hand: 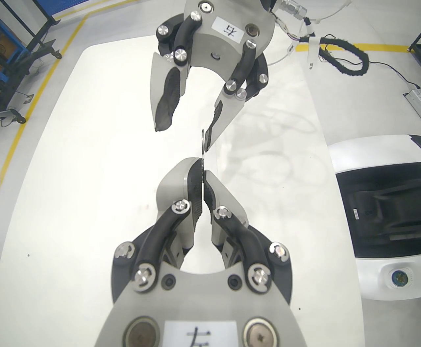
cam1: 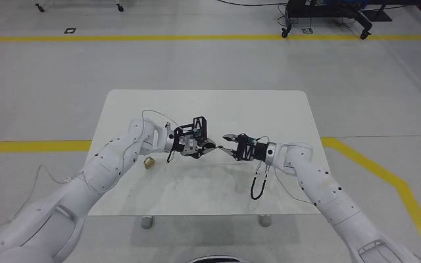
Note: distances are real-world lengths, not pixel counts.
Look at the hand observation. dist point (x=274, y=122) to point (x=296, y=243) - 20.9 centimetres
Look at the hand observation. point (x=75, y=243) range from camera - 24.8 centimetres
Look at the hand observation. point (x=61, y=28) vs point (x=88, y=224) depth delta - 183.7 centimetres
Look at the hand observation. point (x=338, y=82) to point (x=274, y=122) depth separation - 81.3 centimetres
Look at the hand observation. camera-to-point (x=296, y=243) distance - 22.0 centimetres
